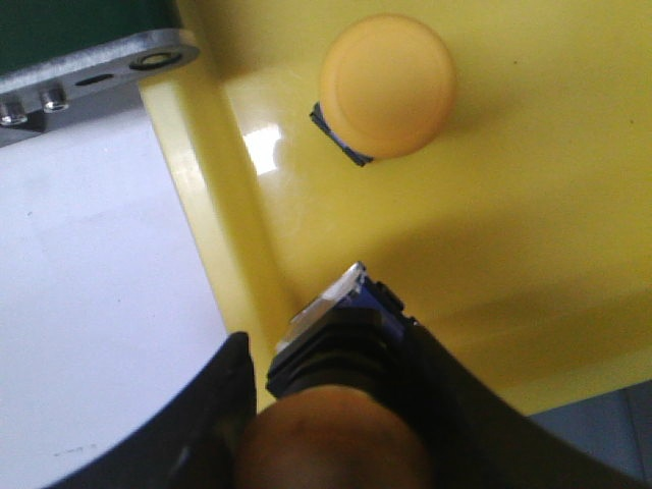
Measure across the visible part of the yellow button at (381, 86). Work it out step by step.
Physical span ≈ 3.7 cm
Opposite edges: (320, 86), (454, 86)
Apparent span = 454 - 320 = 134 px
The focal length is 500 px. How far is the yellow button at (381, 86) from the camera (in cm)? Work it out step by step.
Distance from the camera = focal length * physical span / apparent span = 500 * 3.7 / 134 = 13.8 cm
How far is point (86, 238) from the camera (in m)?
0.222
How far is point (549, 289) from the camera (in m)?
0.224
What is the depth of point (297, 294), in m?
0.224
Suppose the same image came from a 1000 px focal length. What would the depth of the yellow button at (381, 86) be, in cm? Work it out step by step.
Distance from the camera = focal length * physical span / apparent span = 1000 * 3.7 / 134 = 27.6 cm
